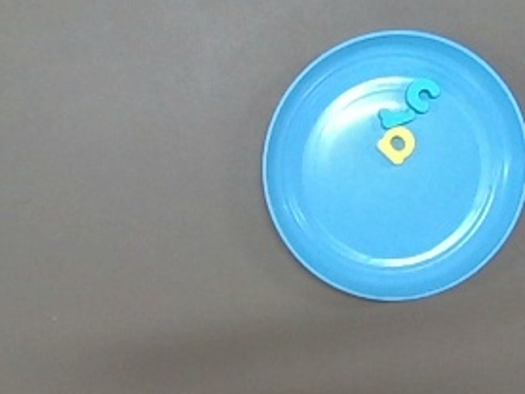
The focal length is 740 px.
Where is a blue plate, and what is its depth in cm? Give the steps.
Pixel: (398, 153)
Edge pixels: (301, 261), (492, 70)
Apparent span = √((492 - 301)² + (261 - 70)²) = 270 px
Real span ≈ 19.7 cm
Depth = focal length × real span / apparent span = 740 × 19.7 / 270 = 54.0 cm
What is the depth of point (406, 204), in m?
0.559
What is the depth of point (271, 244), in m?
0.572
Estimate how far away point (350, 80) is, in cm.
54.3
